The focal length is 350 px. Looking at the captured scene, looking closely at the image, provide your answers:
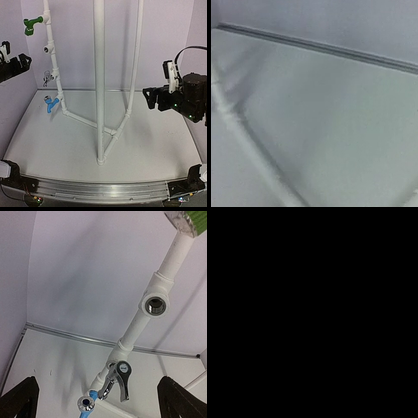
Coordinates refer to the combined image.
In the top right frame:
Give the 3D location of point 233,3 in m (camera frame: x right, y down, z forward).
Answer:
(-0.232, -0.275, 0.931)

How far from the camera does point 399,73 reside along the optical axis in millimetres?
719

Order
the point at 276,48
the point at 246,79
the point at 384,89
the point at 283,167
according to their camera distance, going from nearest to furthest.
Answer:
the point at 283,167, the point at 384,89, the point at 246,79, the point at 276,48

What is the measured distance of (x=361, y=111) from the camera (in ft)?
2.165

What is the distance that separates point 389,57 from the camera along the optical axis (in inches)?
30.58

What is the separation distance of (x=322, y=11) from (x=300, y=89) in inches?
7.88

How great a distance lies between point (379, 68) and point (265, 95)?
25.2 cm

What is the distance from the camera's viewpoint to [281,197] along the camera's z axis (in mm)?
548

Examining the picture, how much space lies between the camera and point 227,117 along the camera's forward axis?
26.01 inches

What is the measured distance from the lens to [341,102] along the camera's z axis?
0.685 m

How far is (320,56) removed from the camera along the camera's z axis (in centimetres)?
80.2

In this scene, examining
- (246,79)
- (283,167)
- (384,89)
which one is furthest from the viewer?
(246,79)

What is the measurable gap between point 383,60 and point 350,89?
0.406 ft

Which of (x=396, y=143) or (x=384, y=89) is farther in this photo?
(x=384, y=89)

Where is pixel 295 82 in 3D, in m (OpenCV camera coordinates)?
(-0.040, -0.046, 0.751)

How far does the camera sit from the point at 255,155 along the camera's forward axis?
61.0 cm

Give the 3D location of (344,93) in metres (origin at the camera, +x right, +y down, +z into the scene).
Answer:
(0.060, -0.019, 0.702)

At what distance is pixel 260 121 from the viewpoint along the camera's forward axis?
2.230 ft

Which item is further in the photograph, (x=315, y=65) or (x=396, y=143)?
(x=315, y=65)

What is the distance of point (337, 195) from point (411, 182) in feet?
0.395

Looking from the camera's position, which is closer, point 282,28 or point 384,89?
point 384,89

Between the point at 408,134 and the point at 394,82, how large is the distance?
0.460 feet

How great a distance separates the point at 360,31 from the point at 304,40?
0.529 feet
